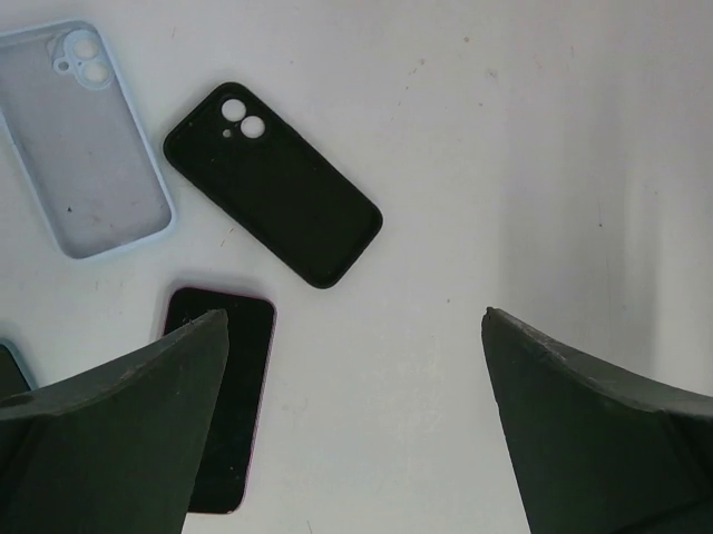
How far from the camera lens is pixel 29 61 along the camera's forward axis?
0.276 meters

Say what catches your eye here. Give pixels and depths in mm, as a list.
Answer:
- black phone case (273,184): 306 mm
- pale-blue phone case (84,138): 279 mm

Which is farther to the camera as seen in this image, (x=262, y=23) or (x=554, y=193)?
(x=554, y=193)

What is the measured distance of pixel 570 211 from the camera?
370 millimetres

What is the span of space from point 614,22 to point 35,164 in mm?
488

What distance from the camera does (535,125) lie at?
368 millimetres

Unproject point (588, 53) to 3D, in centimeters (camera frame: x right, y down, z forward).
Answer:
(21.0, -19.0, 38.7)

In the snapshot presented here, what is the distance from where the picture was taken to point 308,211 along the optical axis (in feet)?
1.019

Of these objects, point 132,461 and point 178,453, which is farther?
point 178,453

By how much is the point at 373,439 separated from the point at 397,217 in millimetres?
167

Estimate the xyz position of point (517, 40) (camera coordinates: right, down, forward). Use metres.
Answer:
(0.138, -0.192, 0.369)

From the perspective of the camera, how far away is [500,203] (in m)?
0.354

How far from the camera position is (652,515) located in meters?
0.066

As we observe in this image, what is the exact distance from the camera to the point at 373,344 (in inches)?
12.66

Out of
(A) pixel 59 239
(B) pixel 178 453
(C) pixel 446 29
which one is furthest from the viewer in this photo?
(C) pixel 446 29

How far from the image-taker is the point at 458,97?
351mm

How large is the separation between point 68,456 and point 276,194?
0.829 ft

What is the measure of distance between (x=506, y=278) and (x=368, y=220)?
125 millimetres
